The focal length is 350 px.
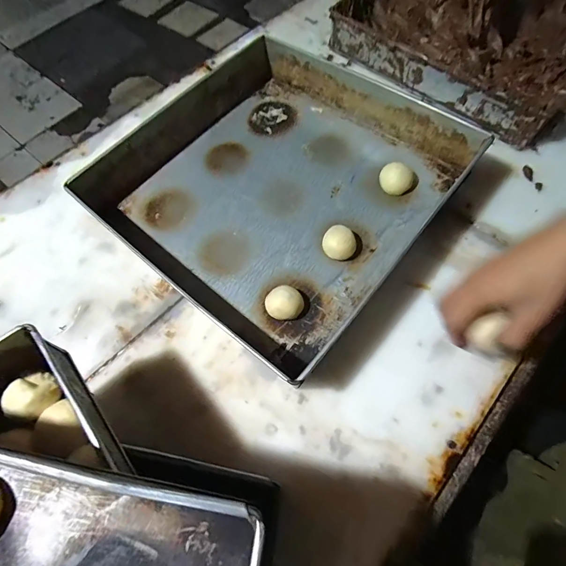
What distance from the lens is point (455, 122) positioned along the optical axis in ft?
1.583

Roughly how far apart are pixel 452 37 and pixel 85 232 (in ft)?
2.163

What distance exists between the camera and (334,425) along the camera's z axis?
39.3cm

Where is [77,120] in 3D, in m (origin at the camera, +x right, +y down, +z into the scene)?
(-1.280, -1.014, 2.193)

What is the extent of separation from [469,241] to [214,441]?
42.0 cm

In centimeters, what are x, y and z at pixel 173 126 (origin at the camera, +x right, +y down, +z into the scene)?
(-17.3, -24.7, 55.4)

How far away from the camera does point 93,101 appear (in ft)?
7.334

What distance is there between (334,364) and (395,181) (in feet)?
0.891

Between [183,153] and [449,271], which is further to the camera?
[183,153]

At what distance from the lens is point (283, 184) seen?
54.5 cm

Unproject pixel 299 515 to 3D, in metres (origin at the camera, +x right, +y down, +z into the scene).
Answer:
(0.017, 0.240, 0.363)

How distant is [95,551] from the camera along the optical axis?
0.757ft

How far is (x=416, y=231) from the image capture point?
19.14 inches

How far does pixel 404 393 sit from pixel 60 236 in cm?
52.5

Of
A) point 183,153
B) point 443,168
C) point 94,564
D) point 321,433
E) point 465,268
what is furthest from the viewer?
point 183,153

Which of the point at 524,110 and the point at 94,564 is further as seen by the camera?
the point at 524,110

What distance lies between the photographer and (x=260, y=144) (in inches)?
23.21

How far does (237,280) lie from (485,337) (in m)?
0.296

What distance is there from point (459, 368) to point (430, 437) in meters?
0.087

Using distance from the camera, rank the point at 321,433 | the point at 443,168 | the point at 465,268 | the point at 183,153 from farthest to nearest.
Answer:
1. the point at 183,153
2. the point at 443,168
3. the point at 465,268
4. the point at 321,433

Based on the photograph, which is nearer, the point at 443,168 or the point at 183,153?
the point at 443,168

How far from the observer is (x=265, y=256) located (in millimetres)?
493

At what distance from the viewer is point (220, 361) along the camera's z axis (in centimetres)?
43.0
